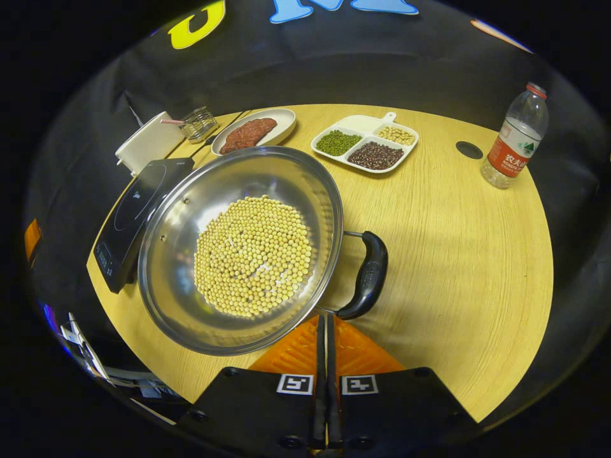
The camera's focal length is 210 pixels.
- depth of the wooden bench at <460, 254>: 0.18 m.
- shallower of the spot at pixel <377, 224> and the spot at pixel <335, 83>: The spot at pixel <377, 224>.
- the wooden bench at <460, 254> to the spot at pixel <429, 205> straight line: 0.08 m.
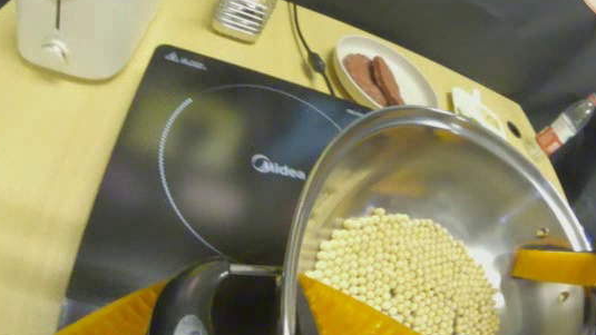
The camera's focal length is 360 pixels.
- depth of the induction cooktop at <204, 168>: 0.28 m.
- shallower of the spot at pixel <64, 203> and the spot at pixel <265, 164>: The spot at pixel <64, 203>.
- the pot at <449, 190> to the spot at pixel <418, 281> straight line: 0.08 m.
